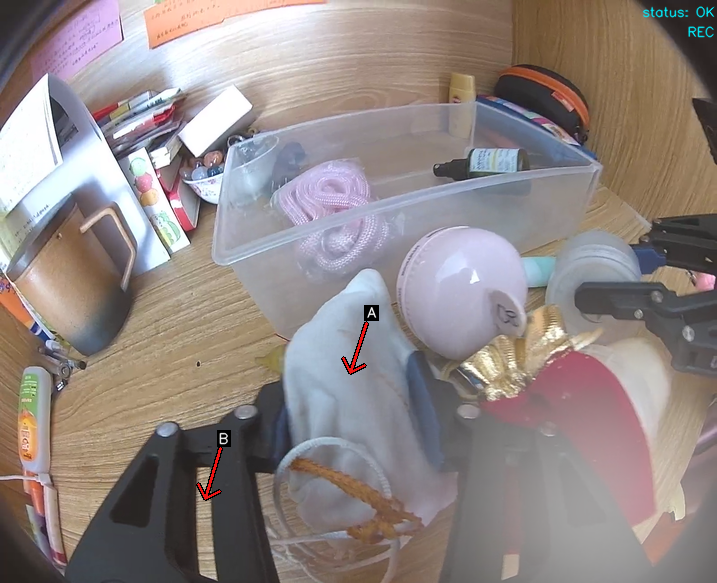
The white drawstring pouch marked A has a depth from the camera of 9 cm.
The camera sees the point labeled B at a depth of 9 cm.
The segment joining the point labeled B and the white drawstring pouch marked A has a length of 11 cm.
